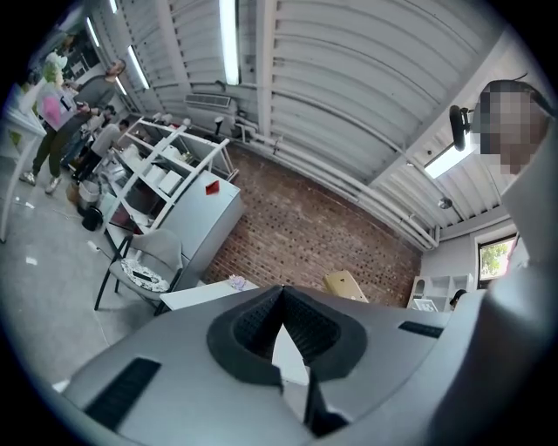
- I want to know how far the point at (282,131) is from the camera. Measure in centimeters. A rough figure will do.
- About 209 centimeters.
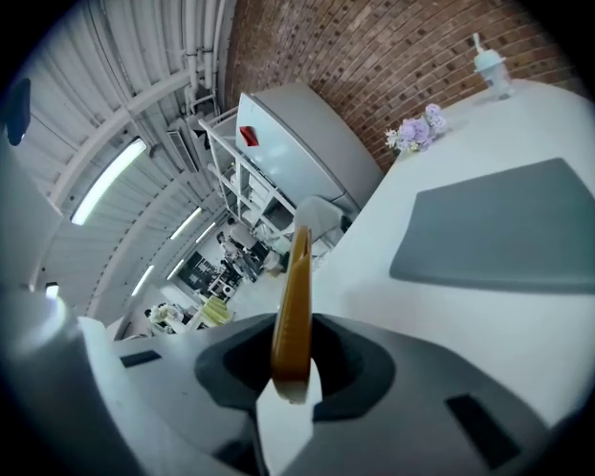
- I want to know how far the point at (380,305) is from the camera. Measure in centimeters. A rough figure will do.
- About 14 centimeters.
